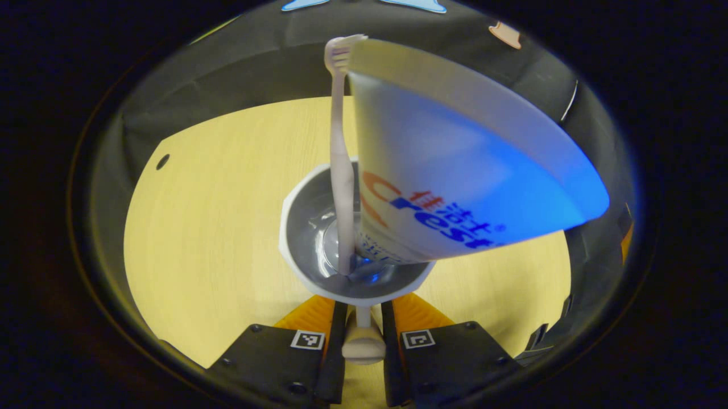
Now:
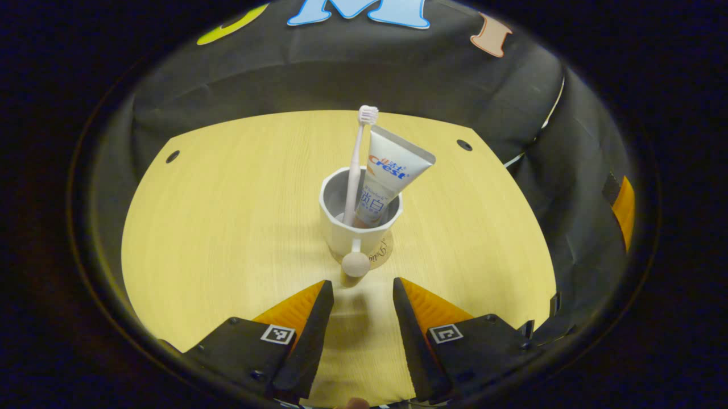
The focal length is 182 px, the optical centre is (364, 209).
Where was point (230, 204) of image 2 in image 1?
[225, 223]
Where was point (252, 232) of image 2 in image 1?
[255, 260]
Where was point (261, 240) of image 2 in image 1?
[267, 270]
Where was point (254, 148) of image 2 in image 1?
[249, 147]
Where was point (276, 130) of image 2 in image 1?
[274, 123]
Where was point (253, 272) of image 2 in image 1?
[264, 309]
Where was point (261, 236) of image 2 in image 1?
[267, 265]
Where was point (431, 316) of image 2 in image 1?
on the gripper
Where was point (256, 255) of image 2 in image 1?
[264, 288]
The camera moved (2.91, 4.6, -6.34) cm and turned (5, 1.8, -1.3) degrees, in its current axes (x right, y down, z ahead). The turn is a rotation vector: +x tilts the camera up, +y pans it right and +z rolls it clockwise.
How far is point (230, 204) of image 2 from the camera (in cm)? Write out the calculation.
Match in image 1: (225, 223)
Lens distortion: too large to triangulate
Depth by eye: about 26.4 cm
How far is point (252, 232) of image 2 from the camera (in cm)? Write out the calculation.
Match in image 1: (255, 260)
Lens distortion: too large to triangulate
Depth by eye: about 24.8 cm
